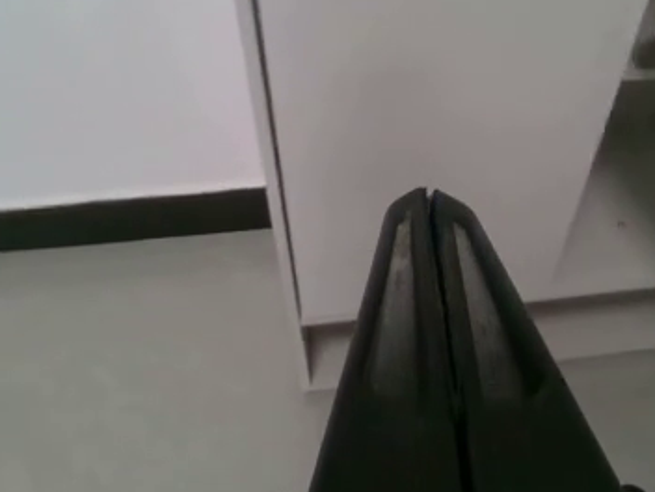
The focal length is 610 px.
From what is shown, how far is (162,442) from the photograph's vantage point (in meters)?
0.62

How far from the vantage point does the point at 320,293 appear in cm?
50.9

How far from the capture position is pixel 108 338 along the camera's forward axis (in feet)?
2.30

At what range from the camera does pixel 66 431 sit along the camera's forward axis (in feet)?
2.09

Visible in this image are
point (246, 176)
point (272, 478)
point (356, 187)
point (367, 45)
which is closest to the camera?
point (367, 45)

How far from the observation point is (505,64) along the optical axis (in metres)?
0.36

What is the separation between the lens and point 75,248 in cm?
77.4

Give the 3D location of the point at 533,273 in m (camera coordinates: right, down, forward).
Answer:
(0.184, 0.023, 0.524)

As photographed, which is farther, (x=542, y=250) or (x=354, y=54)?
(x=542, y=250)

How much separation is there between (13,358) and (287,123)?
1.596ft

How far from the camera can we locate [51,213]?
0.74 m

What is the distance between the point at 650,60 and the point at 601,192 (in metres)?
0.22

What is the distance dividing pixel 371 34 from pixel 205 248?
1.572 feet

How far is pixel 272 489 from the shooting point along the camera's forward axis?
0.59 metres

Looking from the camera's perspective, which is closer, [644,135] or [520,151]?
[520,151]

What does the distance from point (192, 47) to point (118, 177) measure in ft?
0.63

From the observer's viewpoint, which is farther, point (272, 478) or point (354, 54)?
point (272, 478)

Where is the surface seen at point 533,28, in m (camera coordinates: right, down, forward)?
(0.124, -0.131, 0.349)

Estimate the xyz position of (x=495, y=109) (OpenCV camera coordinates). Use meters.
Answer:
(0.112, -0.091, 0.389)

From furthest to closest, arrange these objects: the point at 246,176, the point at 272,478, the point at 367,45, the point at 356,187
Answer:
the point at 246,176, the point at 272,478, the point at 356,187, the point at 367,45

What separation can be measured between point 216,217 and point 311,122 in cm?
40.6

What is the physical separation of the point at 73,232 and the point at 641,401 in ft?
2.26

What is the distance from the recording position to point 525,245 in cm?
49.4
